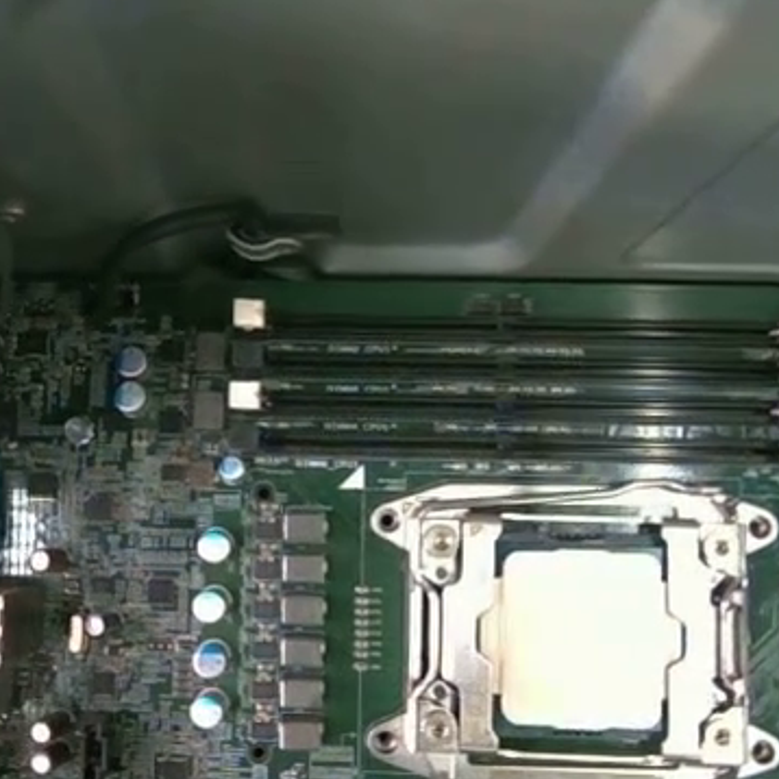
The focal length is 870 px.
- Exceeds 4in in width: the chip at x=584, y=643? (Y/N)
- N
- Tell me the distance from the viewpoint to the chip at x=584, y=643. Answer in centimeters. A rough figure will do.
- ~21cm
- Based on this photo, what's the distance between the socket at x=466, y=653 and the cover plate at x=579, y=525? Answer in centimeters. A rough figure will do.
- ~4cm
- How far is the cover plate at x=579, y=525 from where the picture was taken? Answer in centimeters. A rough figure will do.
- ~22cm
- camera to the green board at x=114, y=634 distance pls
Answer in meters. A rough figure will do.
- ~0.22m
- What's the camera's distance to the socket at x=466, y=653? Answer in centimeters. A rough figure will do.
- ~21cm
